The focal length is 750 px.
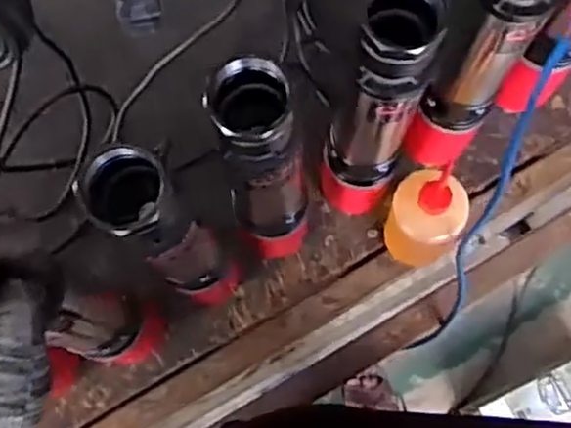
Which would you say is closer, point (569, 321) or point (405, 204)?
point (405, 204)

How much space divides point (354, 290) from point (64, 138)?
15.03 inches

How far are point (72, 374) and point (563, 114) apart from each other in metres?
0.654

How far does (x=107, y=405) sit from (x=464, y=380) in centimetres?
98.1

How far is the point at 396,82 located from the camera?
1.680 feet

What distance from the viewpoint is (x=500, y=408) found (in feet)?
4.780

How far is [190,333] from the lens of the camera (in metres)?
0.858

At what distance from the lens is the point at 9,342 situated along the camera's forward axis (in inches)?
15.10

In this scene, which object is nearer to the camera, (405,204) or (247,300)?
(405,204)

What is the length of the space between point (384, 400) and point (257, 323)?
78.7 cm

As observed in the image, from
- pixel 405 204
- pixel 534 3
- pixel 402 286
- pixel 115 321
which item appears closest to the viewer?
pixel 534 3

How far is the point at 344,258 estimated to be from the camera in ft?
2.869

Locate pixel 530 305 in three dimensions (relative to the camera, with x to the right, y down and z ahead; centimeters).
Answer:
(53.7, 20.1, 164.1)

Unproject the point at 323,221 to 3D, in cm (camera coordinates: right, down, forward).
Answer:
(4.5, 0.9, 88.5)

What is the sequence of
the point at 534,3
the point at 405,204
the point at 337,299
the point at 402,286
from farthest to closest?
the point at 402,286 > the point at 337,299 > the point at 405,204 > the point at 534,3

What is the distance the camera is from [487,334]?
5.345 feet

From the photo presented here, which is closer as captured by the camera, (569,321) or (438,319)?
(438,319)

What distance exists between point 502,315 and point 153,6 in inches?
54.82

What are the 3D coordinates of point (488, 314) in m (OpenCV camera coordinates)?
(0.441, 0.218, 1.626)

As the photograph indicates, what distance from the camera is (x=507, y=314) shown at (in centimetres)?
163.7

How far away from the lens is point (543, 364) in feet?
5.357

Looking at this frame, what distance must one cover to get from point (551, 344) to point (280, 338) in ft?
3.232

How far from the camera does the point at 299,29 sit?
0.901 meters
